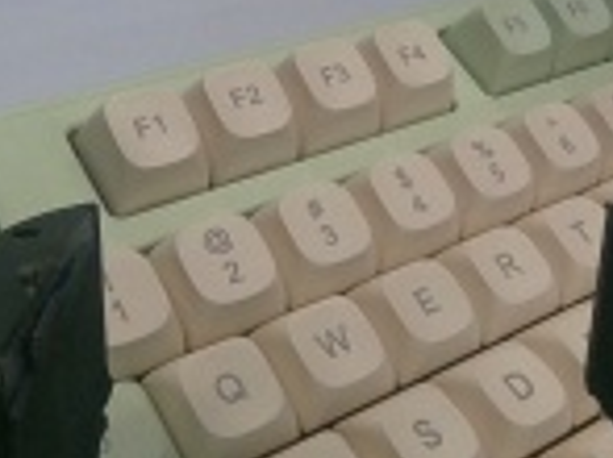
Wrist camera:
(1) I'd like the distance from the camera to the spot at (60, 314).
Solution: 0.079 m.
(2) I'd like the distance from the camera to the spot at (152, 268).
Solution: 0.135 m.
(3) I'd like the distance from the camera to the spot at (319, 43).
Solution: 0.170 m.
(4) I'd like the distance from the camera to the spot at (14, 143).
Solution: 0.151 m.
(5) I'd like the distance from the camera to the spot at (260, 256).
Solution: 0.142 m.
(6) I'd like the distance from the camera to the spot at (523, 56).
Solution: 0.189 m.
